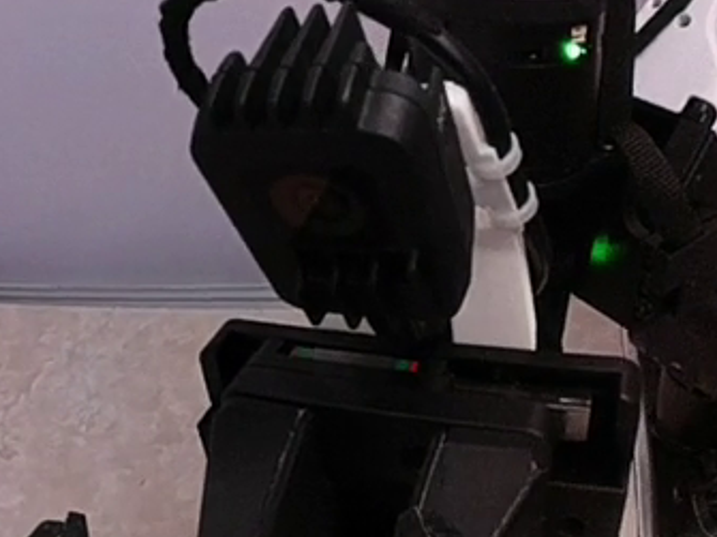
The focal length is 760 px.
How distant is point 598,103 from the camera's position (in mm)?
203

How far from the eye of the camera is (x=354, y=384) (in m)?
0.156

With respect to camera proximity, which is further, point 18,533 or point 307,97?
point 18,533

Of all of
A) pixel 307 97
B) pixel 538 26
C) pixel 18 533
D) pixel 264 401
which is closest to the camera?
pixel 307 97

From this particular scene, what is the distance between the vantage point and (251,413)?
152 mm

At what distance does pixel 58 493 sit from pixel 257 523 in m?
0.447

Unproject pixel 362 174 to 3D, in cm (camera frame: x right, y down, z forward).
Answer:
(0.1, -1.3, 10.2)

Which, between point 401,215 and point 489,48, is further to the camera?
point 489,48

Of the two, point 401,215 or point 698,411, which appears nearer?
point 401,215

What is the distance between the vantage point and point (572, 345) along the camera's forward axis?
21.89 inches

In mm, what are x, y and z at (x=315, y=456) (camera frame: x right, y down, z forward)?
(-8, 39, 152)

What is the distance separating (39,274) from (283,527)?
0.729m

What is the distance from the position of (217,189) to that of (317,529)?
0.080 meters

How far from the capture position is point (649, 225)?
22.9cm

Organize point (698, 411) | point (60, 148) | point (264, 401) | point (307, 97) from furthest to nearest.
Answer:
point (60, 148)
point (698, 411)
point (264, 401)
point (307, 97)

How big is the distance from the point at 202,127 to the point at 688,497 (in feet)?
1.381

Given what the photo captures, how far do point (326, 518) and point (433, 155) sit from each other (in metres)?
0.088

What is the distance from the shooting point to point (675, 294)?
0.246 meters

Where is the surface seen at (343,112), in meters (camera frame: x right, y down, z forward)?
(-0.002, -0.020, 0.095)

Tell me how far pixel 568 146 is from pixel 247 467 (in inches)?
4.82

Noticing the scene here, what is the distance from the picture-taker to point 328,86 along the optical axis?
9.7 cm

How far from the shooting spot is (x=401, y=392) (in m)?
0.151

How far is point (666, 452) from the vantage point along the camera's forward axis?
17.82 inches
